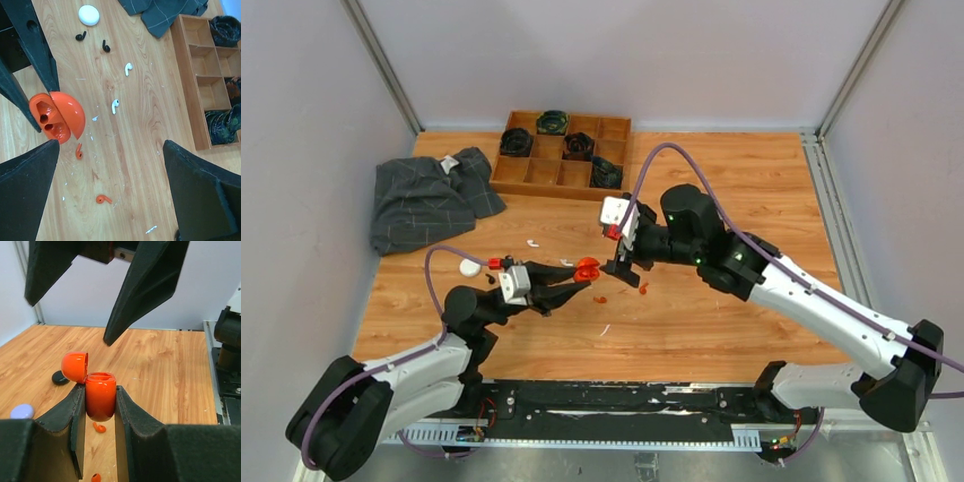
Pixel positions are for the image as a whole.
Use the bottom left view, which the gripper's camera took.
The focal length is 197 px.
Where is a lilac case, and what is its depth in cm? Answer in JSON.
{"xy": [22, 411], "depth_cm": 41.3}
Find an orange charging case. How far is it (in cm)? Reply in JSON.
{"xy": [101, 394], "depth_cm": 11.8}
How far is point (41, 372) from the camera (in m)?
0.562
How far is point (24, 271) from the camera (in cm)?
84.4
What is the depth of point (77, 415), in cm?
8.7
